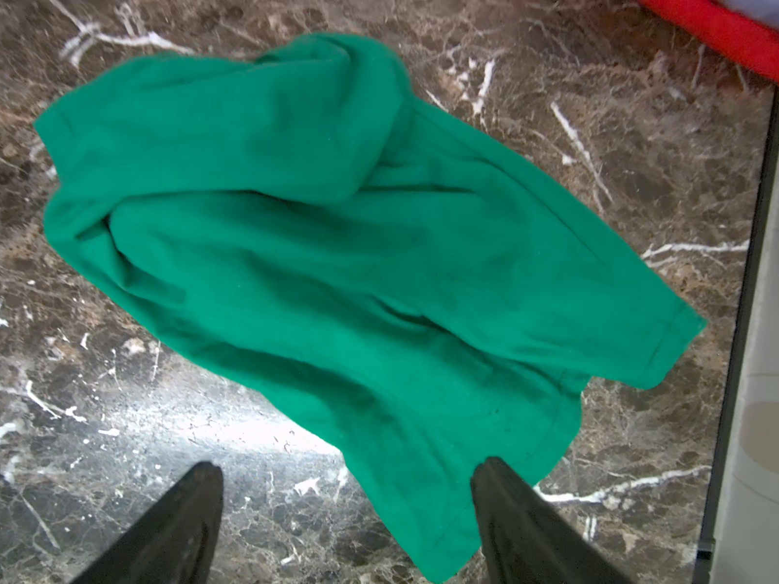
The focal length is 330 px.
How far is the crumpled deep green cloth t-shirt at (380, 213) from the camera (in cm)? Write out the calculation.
Real size ≈ 23.3 cm
Opposite edges: (234, 381), (461, 122)
Size in pixels = √((461 - 234)² + (381 - 122)²) = 344 px
Distance = focal length × real size / size in pixels = 330 × 23.3 / 344 = 22.4 cm
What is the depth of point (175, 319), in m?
0.22
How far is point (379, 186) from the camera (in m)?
0.23
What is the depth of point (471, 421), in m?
0.23
